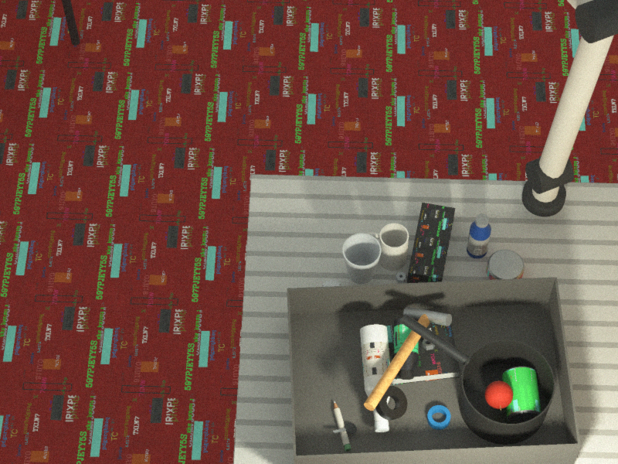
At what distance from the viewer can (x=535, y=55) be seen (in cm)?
491.6

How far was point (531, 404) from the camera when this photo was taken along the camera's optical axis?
3249 mm

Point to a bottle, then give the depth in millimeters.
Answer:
[375, 363], 3284 millimeters

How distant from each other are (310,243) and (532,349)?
59.5cm

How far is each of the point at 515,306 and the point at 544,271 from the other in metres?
0.120

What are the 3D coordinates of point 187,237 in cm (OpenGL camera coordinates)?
(-36.9, -1.5, -458.5)

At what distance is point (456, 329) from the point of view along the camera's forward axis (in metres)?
3.425

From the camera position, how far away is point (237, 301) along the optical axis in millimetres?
4473

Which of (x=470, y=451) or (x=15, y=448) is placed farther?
(x=15, y=448)

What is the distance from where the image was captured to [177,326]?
4.434m

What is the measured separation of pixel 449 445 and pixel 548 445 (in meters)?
0.233

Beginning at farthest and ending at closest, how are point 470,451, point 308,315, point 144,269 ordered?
point 144,269 > point 308,315 > point 470,451

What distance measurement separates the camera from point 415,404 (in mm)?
3334

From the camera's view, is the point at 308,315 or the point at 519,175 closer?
the point at 308,315

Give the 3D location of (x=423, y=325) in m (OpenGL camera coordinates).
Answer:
(0.249, -0.204, -3.284)

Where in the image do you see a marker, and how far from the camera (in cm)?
(341, 427), 329.3 cm

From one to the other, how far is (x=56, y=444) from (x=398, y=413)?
4.488 ft

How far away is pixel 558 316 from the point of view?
3.323m

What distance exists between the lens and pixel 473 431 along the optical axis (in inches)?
129.70
